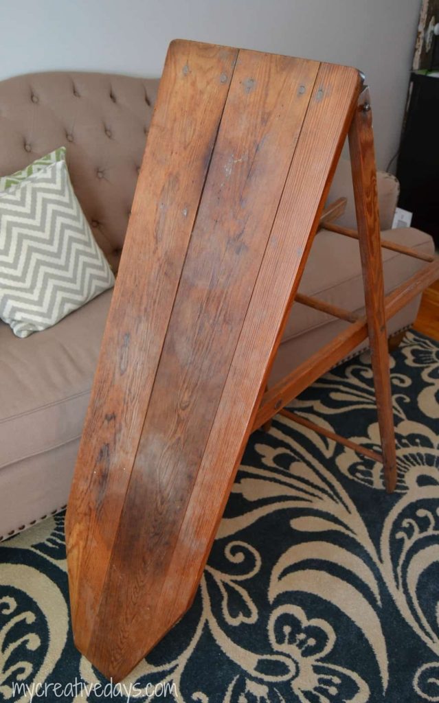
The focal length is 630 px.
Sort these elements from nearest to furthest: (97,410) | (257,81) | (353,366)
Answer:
(257,81)
(97,410)
(353,366)

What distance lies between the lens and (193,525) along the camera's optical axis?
100 centimetres

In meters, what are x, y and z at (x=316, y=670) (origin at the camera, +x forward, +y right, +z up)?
(1.16, 0.18, -0.59)

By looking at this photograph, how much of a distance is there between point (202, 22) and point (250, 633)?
1843 mm

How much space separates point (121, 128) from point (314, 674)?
144cm

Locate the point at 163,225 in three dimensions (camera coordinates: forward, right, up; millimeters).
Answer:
(1043, -92, 209)

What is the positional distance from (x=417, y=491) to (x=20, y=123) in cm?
138

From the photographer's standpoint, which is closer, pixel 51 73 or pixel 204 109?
pixel 204 109

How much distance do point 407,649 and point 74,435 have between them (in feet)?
2.53

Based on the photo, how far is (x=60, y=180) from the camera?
1.50 meters

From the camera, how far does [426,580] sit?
1.36m

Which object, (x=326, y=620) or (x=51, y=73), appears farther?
(x=51, y=73)

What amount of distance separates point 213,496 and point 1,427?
0.44m

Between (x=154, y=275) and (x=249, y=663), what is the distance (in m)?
0.73

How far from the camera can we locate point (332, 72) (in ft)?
2.93

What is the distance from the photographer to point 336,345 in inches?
48.8

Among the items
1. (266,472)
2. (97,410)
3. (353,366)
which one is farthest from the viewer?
(353,366)

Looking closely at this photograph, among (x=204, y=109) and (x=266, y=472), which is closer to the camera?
(x=204, y=109)

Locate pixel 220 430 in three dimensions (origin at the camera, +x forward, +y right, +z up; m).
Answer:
(0.98, 0.00, -0.12)

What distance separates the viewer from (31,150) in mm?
1618

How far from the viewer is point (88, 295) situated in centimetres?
151

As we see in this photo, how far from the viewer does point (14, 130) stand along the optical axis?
1.59m

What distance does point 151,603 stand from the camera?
1.04m
